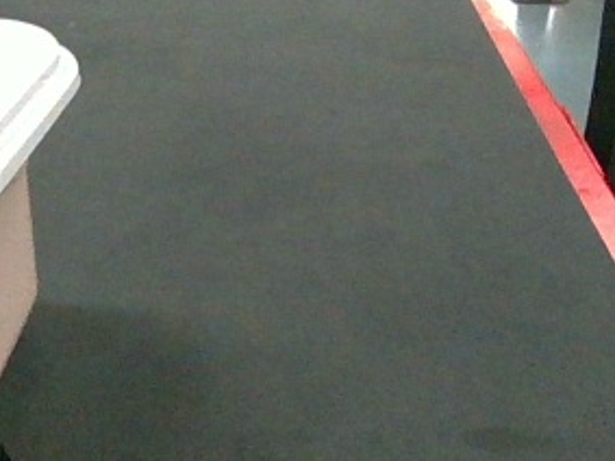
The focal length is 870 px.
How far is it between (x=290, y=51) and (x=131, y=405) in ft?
2.001

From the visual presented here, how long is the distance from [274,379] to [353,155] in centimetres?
31.0

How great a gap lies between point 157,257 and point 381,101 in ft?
1.150

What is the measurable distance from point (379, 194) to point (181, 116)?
228 millimetres

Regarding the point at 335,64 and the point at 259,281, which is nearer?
the point at 259,281

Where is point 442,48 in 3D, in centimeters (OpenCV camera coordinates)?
(14.9, -20.1, 98.5)

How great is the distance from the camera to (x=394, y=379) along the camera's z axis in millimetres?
462

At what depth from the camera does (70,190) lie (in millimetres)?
652

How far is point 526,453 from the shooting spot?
0.415 meters

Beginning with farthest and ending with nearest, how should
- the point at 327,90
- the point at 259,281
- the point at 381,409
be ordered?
the point at 327,90, the point at 259,281, the point at 381,409

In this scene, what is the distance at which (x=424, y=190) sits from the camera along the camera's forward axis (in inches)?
26.44

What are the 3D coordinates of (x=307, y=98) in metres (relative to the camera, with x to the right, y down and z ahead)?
(-0.001, -0.125, 0.842)

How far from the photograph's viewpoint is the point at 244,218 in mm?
620

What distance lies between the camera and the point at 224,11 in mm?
1093

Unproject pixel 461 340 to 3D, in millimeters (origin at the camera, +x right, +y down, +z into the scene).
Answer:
(87, 63, 496)

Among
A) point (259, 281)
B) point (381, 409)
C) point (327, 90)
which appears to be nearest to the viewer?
point (381, 409)

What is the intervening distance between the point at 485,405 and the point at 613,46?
1014 mm

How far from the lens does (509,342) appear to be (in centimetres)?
49.5

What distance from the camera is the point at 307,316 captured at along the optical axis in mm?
512

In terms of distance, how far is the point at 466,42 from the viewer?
100.2 cm

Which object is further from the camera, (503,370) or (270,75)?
(270,75)

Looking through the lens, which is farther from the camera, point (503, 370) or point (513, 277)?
point (513, 277)

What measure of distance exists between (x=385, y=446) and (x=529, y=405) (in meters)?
0.083
